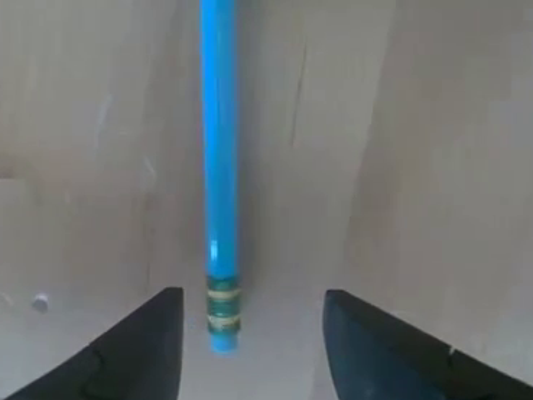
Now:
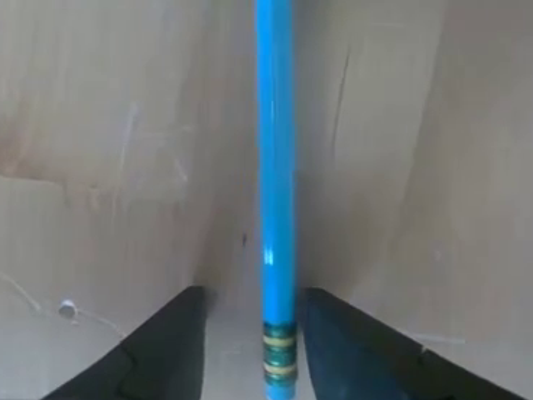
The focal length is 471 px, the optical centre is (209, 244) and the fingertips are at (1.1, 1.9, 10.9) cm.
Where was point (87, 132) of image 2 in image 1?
[56, 134]
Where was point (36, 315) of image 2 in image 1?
[9, 310]
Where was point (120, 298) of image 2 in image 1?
[91, 291]
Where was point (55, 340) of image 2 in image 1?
[28, 334]
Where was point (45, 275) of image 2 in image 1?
[17, 271]
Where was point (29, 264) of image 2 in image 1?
[2, 263]
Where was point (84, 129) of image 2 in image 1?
[54, 131]
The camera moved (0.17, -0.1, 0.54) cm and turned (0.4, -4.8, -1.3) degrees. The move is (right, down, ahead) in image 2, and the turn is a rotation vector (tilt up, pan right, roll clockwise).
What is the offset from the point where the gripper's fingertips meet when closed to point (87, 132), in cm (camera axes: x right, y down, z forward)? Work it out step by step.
Same point in image 1: (56, 134)
Lens distortion: small
Without the rotation = (56, 134) rotated by (-0.4, 4.8, 1.3) degrees = (101, 137)
Parallax in x = 101 − 87 = 14 px
Pixels from centre = 101 − 209 = -108 px
Depth = (focal length × move right − pixels from centre × move ahead) ÷ parallax = (471 × 0.17 − (-108) × 0.54) ÷ 14 = (80.07 − (-58.32)) ÷ 14 = 138.39 ÷ 14 = 9.9 cm
Right of the camera = (x − centre x) × depth ÷ focal length = (87 − 209) × 9.9 ÷ 471 = -2.6 cm
Down from the camera = (y − centre y) × depth ÷ focal length = (132 − 244) × 9.9 ÷ 471 = -2.4 cm
Offset = (right, down, depth) − fingertips = (-2.6, -2.4, 9.9) − (1.1, 1.9, 10.9) = (-3.7, -4.3, -1.0) cm
Between the fingers? no
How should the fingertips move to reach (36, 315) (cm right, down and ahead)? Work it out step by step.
Same point in image 1: (9, 310)
Lens distortion: small
Without the rotation = (9, 310) rotated by (-0.4, 4.8, 1.3) degrees = (52, 307)
Parallax in x = 52 − 36 = 16 px
Pixels from centre = 52 − 209 = -157 px
Depth = (focal length × move right − pixels from centre × move ahead) ÷ parallax = (471 × 0.17 − (-157) × 0.54) ÷ 16 = (80.07 − (-84.78)) ÷ 16 = 164.85 ÷ 16 = 10.3 cm
Right of the camera = (x − centre x) × depth ÷ focal length = (36 − 209) × 10.3 ÷ 471 = -3.8 cm
Down from the camera = (y − centre y) × depth ÷ focal length = (315 − 244) × 10.3 ÷ 471 = 1.6 cm
Offset = (right, down, depth) − fingertips = (-3.8, 1.6, 10.3) − (1.1, 1.9, 10.9) = (-4.9, -0.3, -0.6) cm
Between the fingers? maybe
